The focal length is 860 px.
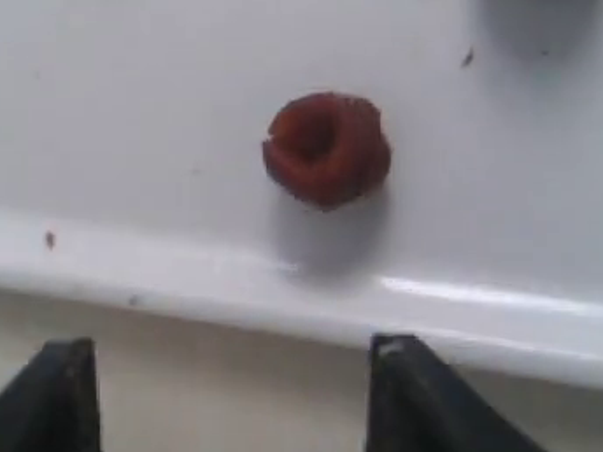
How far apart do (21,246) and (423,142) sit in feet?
0.37

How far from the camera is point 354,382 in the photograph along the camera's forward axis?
0.22 meters

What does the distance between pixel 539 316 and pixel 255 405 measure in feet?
0.24

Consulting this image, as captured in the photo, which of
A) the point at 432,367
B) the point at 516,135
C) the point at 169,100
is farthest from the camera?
the point at 169,100

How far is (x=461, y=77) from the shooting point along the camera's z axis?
0.20 metres

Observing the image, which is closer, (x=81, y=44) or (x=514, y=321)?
(x=514, y=321)

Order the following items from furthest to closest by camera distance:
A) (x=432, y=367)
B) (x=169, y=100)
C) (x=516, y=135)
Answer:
(x=169, y=100) → (x=516, y=135) → (x=432, y=367)

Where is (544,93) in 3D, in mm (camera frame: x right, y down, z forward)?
(54, -30, 199)

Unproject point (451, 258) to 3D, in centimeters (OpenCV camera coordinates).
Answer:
(3.5, 0.7, 20.8)

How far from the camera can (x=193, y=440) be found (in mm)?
230

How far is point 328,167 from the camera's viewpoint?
0.19m

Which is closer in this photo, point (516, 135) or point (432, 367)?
point (432, 367)

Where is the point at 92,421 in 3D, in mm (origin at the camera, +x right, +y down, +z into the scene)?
(-26, 25, 108)

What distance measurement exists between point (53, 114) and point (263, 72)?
0.06 meters

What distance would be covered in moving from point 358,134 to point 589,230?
56 mm

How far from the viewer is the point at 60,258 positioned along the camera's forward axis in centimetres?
23.0

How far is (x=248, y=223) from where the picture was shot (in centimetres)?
21.9

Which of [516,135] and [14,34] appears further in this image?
[14,34]

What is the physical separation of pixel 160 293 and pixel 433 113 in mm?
81

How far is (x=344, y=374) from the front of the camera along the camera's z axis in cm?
21.8

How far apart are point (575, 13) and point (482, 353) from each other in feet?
0.26

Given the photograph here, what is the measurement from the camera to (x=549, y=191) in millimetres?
201

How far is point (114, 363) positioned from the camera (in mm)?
234
